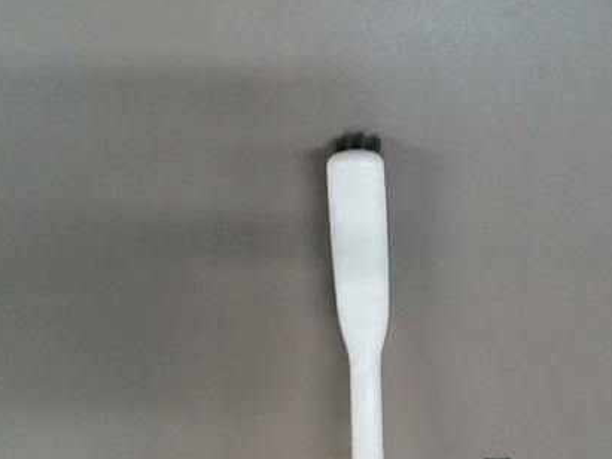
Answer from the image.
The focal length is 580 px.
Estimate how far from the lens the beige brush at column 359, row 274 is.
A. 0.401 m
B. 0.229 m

A.

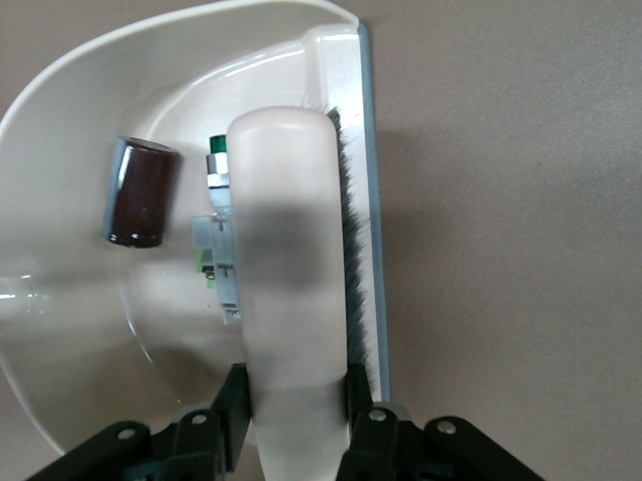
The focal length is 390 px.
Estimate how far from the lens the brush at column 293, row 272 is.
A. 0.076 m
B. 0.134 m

B.

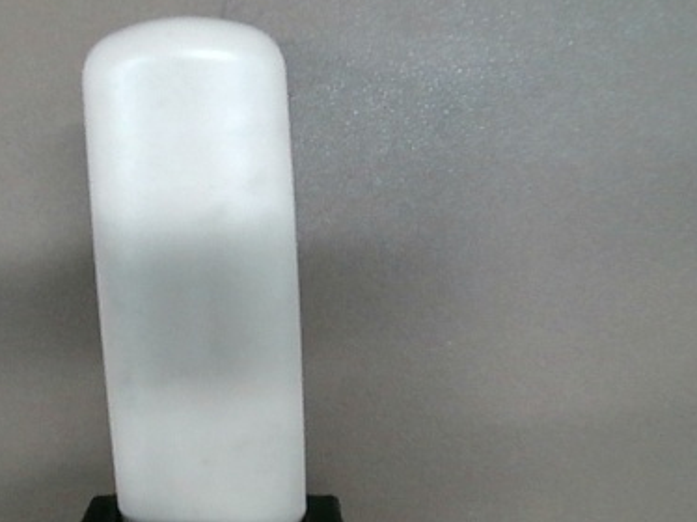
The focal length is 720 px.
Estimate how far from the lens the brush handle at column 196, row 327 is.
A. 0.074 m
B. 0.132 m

B.

